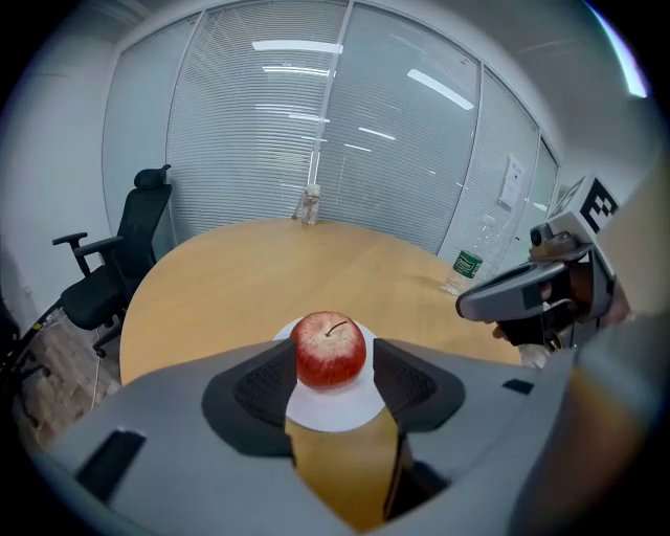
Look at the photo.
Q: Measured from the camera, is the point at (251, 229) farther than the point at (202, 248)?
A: Yes.
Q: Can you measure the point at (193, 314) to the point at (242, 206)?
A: 89.0 cm.
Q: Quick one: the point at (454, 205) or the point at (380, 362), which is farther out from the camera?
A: The point at (454, 205).
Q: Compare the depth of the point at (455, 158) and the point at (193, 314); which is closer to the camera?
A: The point at (193, 314).
